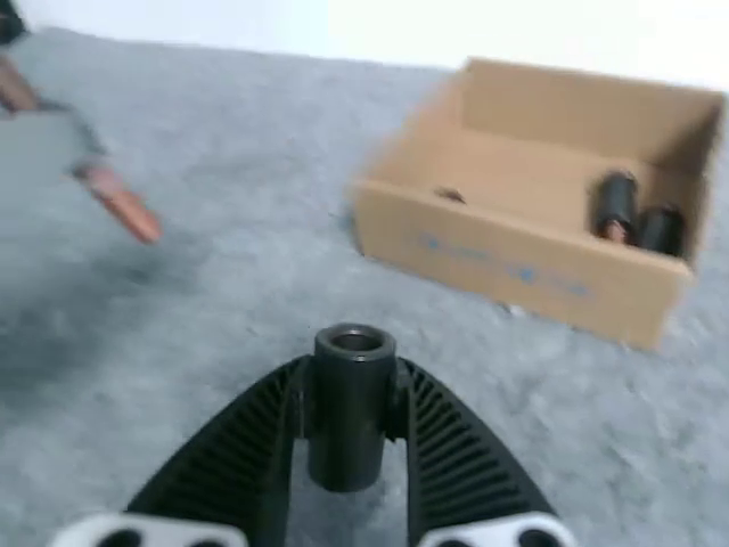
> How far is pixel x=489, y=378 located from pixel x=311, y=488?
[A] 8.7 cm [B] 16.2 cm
[A]
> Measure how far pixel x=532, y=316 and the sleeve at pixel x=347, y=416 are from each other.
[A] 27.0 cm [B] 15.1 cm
[B]
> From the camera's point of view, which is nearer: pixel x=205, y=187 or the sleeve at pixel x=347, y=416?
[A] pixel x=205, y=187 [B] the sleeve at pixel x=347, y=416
[B]
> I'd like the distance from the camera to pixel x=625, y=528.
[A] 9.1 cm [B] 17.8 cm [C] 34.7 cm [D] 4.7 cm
[B]
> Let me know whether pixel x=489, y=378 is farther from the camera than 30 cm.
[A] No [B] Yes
[A]
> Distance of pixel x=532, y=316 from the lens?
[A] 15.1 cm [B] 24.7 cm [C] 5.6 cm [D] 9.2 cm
[B]
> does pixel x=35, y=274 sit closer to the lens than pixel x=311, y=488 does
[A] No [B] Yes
[A]
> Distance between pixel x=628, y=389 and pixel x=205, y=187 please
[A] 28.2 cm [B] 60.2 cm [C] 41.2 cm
[A]
